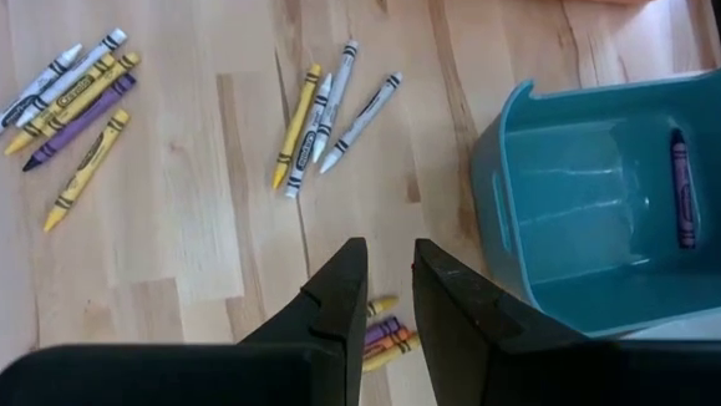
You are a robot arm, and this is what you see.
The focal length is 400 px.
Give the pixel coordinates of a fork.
I don't see the fork anywhere in the frame.
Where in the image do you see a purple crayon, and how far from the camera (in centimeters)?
(678,186), 31 centimeters
